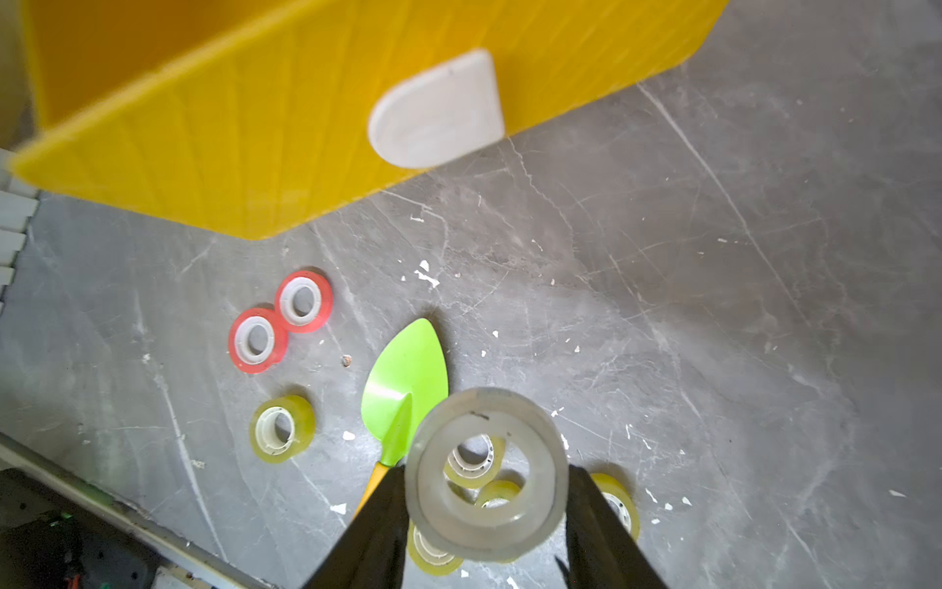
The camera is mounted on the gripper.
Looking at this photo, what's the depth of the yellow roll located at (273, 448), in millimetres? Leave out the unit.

274

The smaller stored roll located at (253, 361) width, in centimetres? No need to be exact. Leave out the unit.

6

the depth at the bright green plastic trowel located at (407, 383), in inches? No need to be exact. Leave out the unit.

11

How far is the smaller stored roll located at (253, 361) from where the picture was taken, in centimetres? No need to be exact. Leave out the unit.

30

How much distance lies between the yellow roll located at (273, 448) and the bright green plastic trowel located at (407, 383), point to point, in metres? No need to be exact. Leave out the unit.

0.12

